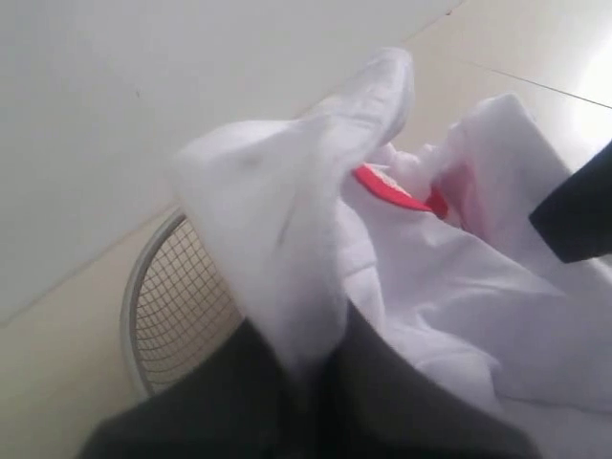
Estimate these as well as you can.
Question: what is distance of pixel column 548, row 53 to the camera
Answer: About 56.2cm.

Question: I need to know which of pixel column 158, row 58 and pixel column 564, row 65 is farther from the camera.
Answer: Pixel column 564, row 65.

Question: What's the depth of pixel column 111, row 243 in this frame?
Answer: About 33.4cm.

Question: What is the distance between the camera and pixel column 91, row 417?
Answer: About 24.7cm.

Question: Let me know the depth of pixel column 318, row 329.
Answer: About 10.0cm.

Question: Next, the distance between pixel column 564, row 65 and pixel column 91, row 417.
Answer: About 56.7cm.

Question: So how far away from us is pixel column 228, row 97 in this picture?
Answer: About 36.7cm.

